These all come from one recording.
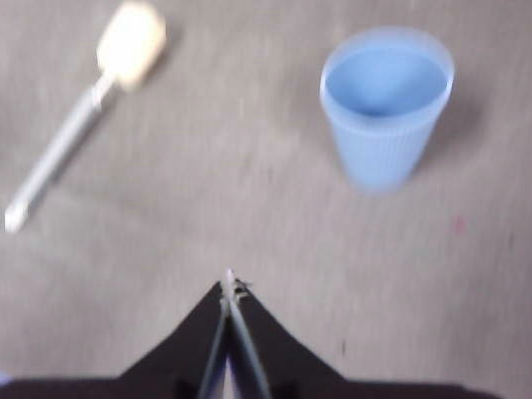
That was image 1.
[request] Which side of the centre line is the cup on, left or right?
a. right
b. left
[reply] a.
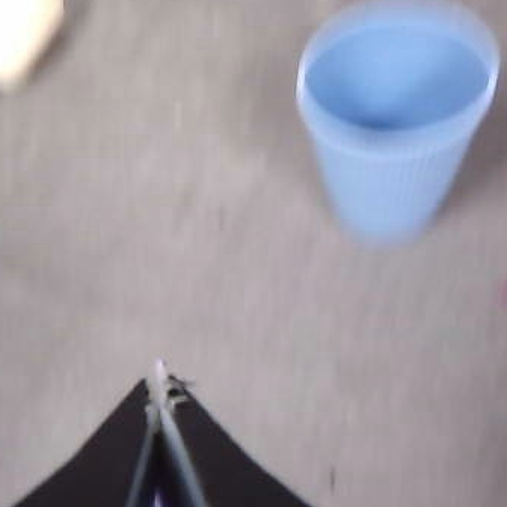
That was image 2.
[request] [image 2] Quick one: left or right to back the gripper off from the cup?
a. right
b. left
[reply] b.
